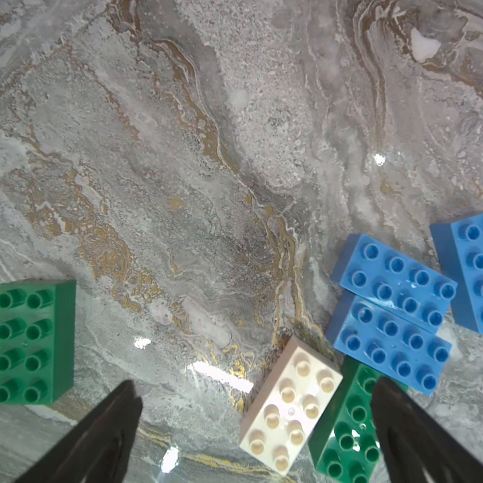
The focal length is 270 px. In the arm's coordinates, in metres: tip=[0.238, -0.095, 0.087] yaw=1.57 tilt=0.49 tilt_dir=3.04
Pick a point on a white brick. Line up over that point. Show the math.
White brick: pixel (291, 408)
Spot straight below the gripper: (251, 323)
Gap right in the picture ≈ 0.022 m
Gap up in the picture ≈ -0.040 m
Picture right, in the arm's axes = (cos(yaw), sin(yaw)) = (cos(1.57), sin(1.57)) = (0.001, 1.000)
Picture up, in the arm's axes = (-sin(yaw), cos(yaw)) = (-1.000, 0.001)
Move = gap right × picture right + gap up × picture up = 0.022 × (0.001, 1.000) + (-0.040) × (-1.000, 0.001) = (0.040, 0.022) m
Goal = tip + move = (0.238, -0.095) + (0.040, 0.022) = (0.278, -0.073) m
Length of the move = √(0.040² + 0.022²) = 0.046 m
Lined up before moving (within 0.02 m)? 0.046 ≥ 0.02, so no
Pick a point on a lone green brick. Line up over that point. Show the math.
Lone green brick: pixel (34, 340)
Spot straight below the gripper: (251, 323)
Gap right in the picture ≈ -0.119 m
Gap up in the picture ≈ 0.000 m
Picture right, in the arm's axes = (cos(yaw), sin(yaw)) = (cos(1.57), sin(1.57)) = (0.001, 1.000)
Picture up, in the arm's axes = (-sin(yaw), cos(yaw)) = (-1.000, 0.001)
Move = gap right × picture right + gap up × picture up = -0.119 × (0.001, 1.000) + 0.000 × (-1.000, 0.001) = (0.000, -0.119) m
Goal = tip + move = (0.238, -0.095) + (0.000, -0.119) = (0.238, -0.214) m
Length of the move = √(0.000² + (-0.119)²) = 0.119 m
Lined up before moving (within 0.02 m)? 0.119 ≥ 0.02, so no
